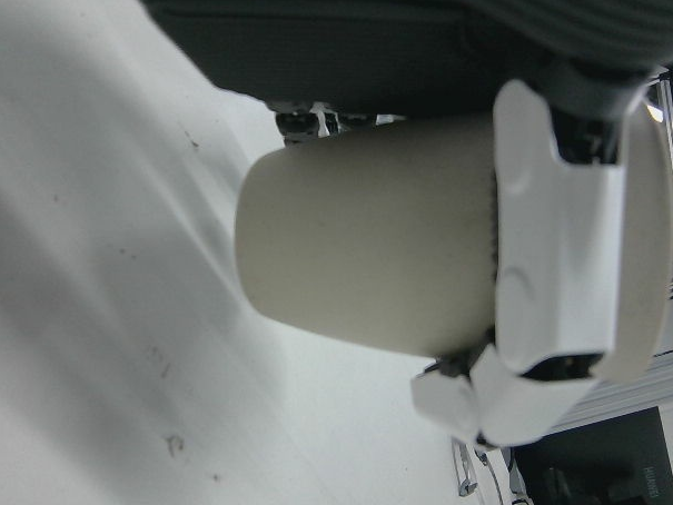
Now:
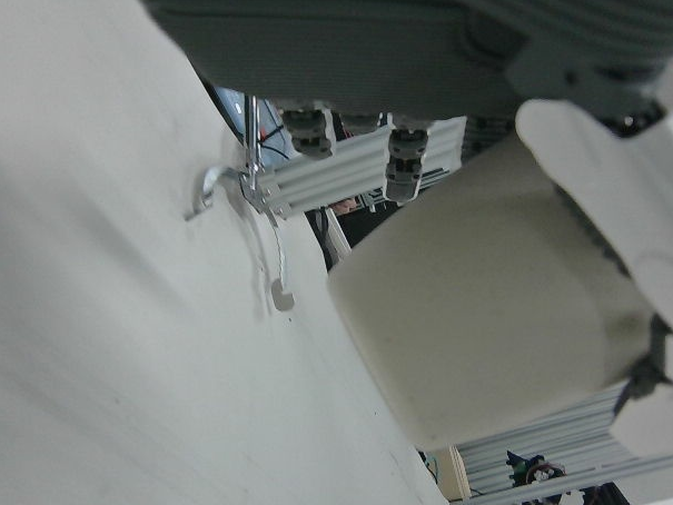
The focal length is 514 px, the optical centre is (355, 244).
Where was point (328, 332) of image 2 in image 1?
out of view
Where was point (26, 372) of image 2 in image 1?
out of view
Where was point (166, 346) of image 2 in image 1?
out of view
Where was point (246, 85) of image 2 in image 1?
on the gripper
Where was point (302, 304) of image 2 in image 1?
out of view
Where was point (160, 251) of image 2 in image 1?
out of view
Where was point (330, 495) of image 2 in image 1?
out of view
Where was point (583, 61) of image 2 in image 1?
on the gripper
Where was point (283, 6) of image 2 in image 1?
on the gripper
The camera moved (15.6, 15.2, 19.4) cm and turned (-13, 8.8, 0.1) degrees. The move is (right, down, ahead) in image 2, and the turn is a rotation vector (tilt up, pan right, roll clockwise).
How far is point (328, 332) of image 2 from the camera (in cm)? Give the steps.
In image 1: out of view, so can't triangulate
Depth: about 73.6 cm
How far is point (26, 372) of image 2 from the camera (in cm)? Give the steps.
In image 1: out of view, so can't triangulate
Depth: about 22.0 cm
